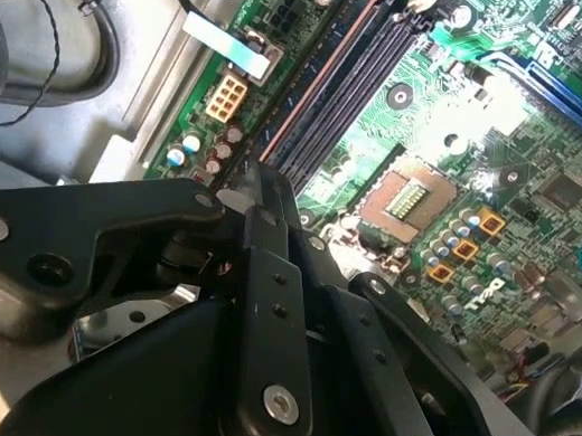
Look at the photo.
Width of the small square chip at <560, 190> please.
0.015 m

